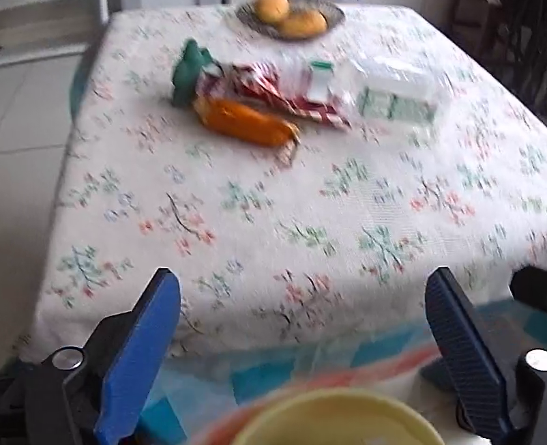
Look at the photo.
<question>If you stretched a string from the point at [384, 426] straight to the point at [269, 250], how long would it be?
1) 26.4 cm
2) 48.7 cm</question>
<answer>1</answer>
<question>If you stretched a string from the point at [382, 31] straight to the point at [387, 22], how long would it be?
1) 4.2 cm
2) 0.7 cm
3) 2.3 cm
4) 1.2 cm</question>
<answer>1</answer>
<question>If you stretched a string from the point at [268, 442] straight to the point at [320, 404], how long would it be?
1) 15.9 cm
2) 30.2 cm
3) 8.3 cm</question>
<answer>3</answer>
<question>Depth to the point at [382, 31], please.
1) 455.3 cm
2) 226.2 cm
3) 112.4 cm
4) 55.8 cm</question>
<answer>4</answer>
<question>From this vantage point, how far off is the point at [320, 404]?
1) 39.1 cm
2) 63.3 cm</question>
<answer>1</answer>
